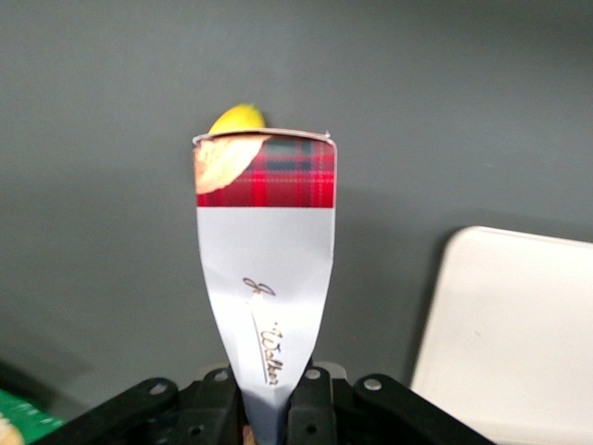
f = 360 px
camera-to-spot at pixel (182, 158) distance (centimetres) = 35.3
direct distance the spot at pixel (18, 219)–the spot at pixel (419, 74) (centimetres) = 42.3
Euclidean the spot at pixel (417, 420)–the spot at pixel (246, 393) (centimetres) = 5.7
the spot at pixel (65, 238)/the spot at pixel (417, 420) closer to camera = spot at pixel (417, 420)
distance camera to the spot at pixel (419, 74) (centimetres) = 34.5
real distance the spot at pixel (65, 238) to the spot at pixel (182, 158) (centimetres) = 14.9
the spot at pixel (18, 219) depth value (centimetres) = 36.0
